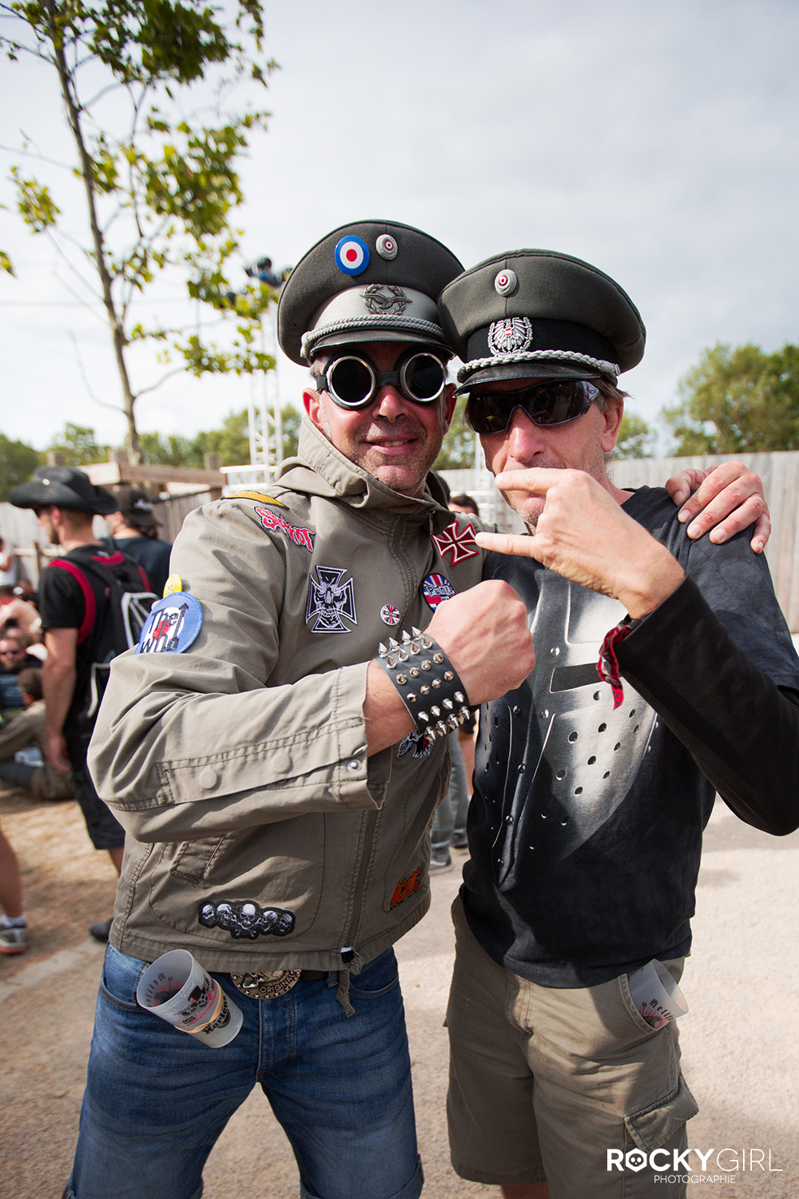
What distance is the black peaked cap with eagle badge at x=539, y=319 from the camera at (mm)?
Roughly 1045 mm from the viewpoint.

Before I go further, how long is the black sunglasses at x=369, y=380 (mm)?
Best guess, 181 mm.

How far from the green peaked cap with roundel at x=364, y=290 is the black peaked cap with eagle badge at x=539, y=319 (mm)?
approx 248 mm

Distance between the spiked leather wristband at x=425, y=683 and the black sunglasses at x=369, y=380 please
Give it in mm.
It's about 496 mm.

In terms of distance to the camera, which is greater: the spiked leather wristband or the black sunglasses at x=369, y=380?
The black sunglasses is further.

